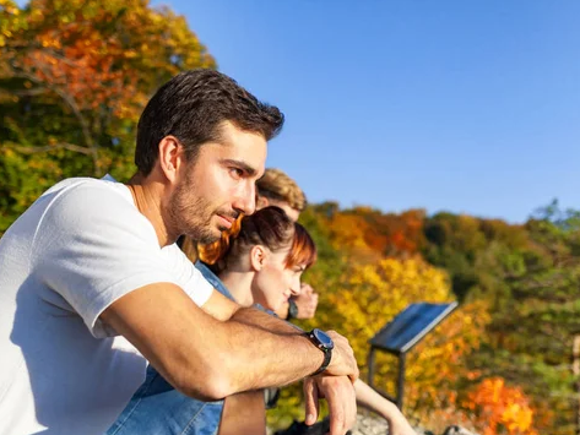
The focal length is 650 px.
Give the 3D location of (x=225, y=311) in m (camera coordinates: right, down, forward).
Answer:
(-0.19, 0.28, 1.90)

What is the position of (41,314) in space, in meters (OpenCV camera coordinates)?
(-0.51, 0.20, 1.34)

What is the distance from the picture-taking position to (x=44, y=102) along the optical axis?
1521cm

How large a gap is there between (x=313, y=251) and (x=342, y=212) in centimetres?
4833

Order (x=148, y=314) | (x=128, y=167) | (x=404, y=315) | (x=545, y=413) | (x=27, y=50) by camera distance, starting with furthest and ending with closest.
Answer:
(x=545, y=413) → (x=128, y=167) → (x=27, y=50) → (x=404, y=315) → (x=148, y=314)

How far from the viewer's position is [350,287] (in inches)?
912

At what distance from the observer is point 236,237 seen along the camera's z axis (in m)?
2.88

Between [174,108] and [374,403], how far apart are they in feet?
3.99

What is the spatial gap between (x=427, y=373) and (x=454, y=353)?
8.59ft

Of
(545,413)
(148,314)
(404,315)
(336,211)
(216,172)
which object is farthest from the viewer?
(336,211)

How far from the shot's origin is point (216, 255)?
2.95 metres

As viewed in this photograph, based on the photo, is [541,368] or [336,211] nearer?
[541,368]

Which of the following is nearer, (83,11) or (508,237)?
(83,11)

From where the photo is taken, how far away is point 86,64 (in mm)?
12392

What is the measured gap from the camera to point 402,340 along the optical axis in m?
4.29

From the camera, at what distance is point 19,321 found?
52.7 inches

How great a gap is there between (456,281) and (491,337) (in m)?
15.9

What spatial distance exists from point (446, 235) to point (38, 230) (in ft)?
172

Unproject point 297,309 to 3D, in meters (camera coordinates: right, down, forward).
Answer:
(0.05, 0.58, 4.09)

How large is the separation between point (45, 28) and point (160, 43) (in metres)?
6.03

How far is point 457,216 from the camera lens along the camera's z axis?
56.7 meters

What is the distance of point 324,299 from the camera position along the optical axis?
69.3 ft

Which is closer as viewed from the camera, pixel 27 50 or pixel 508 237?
pixel 27 50
